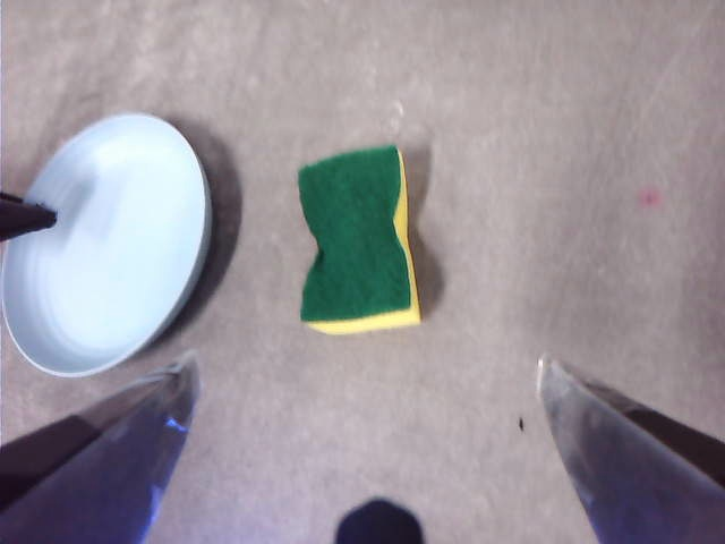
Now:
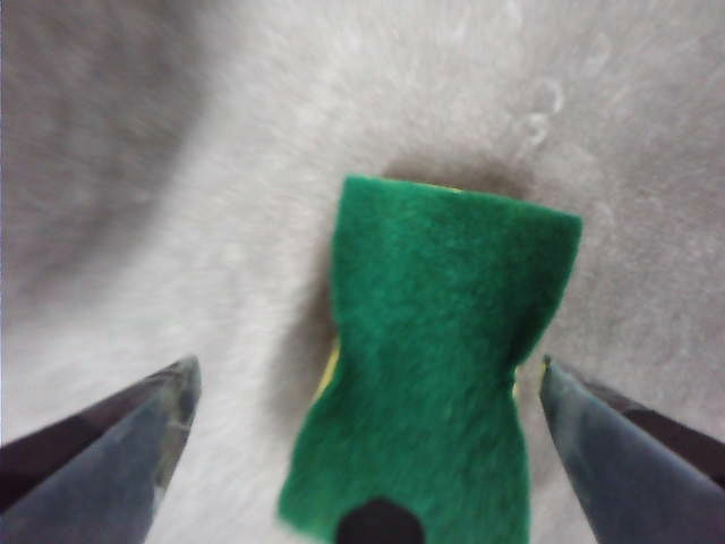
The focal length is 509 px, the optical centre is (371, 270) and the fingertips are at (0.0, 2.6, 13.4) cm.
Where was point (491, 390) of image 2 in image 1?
[383, 232]
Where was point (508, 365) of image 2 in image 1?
[386, 217]
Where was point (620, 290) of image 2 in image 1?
[452, 180]
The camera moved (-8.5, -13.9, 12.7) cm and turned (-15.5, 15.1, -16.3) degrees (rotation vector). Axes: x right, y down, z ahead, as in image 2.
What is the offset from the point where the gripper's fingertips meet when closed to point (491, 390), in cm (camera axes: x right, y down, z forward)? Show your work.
Match in image 1: (383, 232)
Lens distortion: small
Without the rotation = (383, 232) rotated by (15.5, -15.1, 16.3) degrees = (276, 70)
Parallax in y = 70 - 390 = -320 px
Pixels from centre = 70 - 270 = -200 px
Depth = (focal length · move down - pixels from centre · move ahead) / parallax = (509 · (-13.9) - (-200) · 12.7) / (-320) = (-7075.1 - (-2540)) / (-320) = -4535.1 / (-320) = 14.2 cm
Right of the camera = (x - centre x) · depth / focal length = (491 - 371) · 14.2 / 509 = 3.3 cm
Down from the camera = (y - centre y) · depth / focal length = (390 - 270) · 14.2 / 509 = 3.3 cm
From the fingertips = (right, down, depth) - fingertips = (3.3, 3.3, 14.2) - (0.0, 2.6, 13.4) = (3.3, 0.7, 0.8) cm
Between the fingers? maybe
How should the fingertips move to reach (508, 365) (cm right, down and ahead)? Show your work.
Match in image 1: (386, 217)
Lens distortion: small
Without the rotation = (386, 217) rotated by (15.5, -15.1, 16.3) degrees = (284, 55)
Parallax in y = 55 - 365 = -310 px
Pixels from centre = 55 - 270 = -215 px
Depth = (focal length · move down - pixels from centre · move ahead) / parallax = (509 · (-13.9) - (-215) · 12.7) / (-310) = (-7075.1 - (-2730.5)) / (-310) = -4344.6 / (-310) = 14.0 cm
Right of the camera = (x - centre x) · depth / focal length = (508 - 371) · 14.0 / 509 = 3.8 cm
Down from the camera = (y - centre y) · depth / focal length = (365 - 270) · 14.0 / 509 = 2.6 cm
From the fingertips = (right, down, depth) - fingertips = (3.8, 2.6, 14.0) - (0.0, 2.6, 13.4) = (3.8, 0.0, 0.6) cm
Between the fingers? maybe
